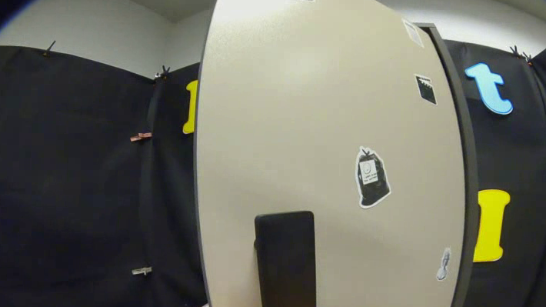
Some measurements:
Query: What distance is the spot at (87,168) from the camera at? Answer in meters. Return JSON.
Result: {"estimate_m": 0.835}
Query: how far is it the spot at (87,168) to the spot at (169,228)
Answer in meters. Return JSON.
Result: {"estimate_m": 0.468}
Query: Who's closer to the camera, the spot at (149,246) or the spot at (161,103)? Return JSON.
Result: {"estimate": "spot at (149,246)"}
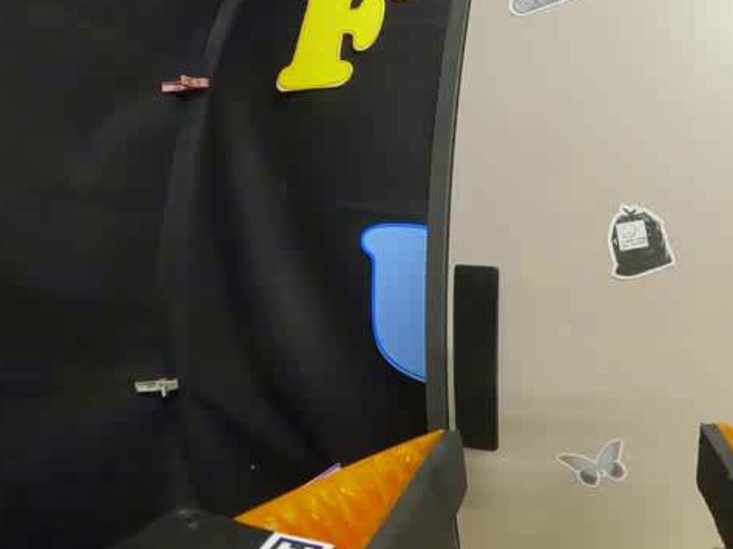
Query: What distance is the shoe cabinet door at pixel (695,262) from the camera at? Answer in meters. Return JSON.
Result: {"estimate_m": 0.262}
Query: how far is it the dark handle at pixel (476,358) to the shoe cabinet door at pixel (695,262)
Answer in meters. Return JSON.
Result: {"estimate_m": 0.170}
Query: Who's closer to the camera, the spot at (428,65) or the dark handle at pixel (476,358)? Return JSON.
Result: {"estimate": "dark handle at pixel (476,358)"}
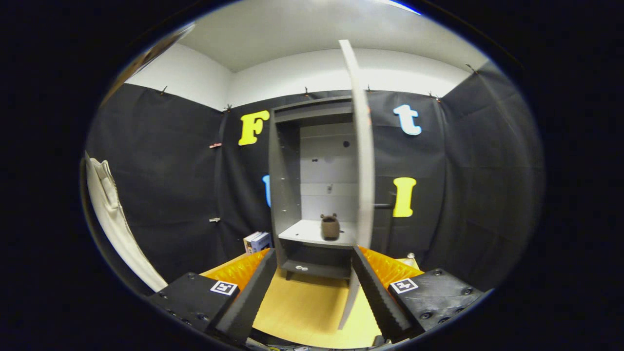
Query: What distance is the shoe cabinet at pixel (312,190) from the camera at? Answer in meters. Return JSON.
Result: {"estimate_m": 0.880}
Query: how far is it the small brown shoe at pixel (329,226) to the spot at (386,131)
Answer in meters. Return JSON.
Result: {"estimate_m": 0.810}
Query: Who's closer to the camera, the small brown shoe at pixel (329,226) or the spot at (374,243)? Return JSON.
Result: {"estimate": "small brown shoe at pixel (329,226)"}
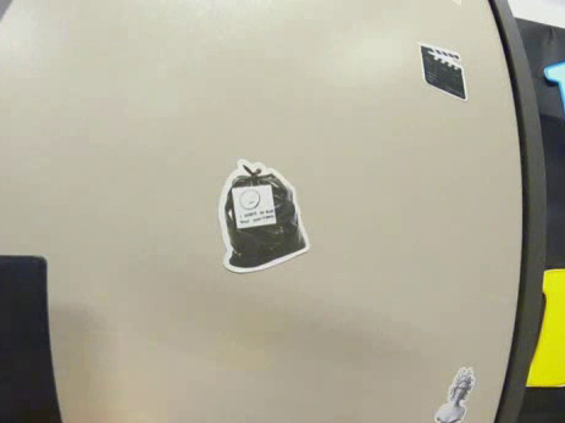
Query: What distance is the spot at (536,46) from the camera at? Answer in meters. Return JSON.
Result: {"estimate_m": 0.790}
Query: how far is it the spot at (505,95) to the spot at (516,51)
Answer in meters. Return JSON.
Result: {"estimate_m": 0.072}
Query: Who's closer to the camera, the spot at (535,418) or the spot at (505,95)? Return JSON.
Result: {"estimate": "spot at (505,95)"}
